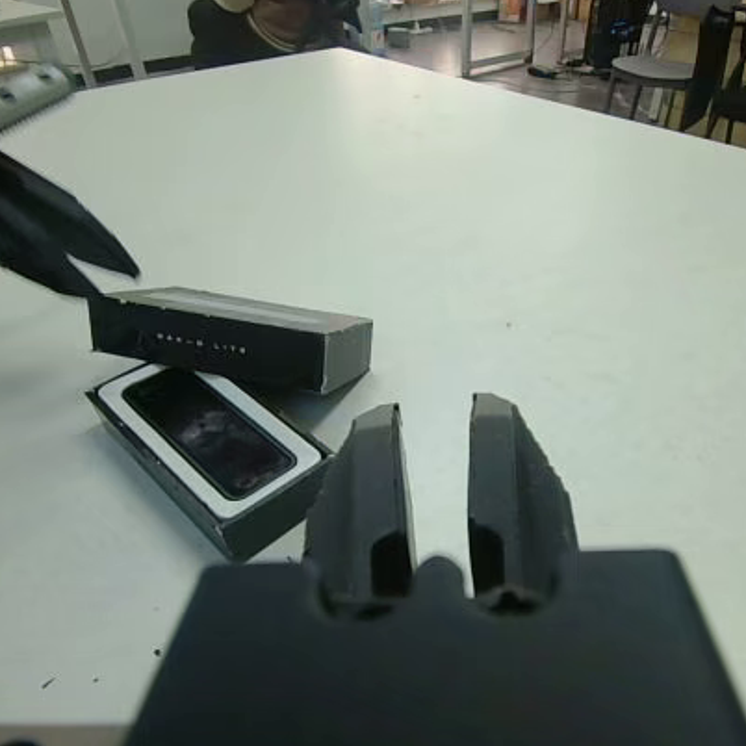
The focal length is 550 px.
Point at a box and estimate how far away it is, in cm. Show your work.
Position in the image: (260, 344)
Opposite edges: (89, 314), (367, 361)
Span in the image = sqrt((367 - 89)^2 + (361 - 314)^2) = 282 px
True span: about 12.1 cm
Distance from the camera = focal length * true span / span in the image = 550 * 12.1 / 282 = 23.6 cm
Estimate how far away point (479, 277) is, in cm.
34.2
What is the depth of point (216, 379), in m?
0.234
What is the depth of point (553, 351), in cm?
28.6
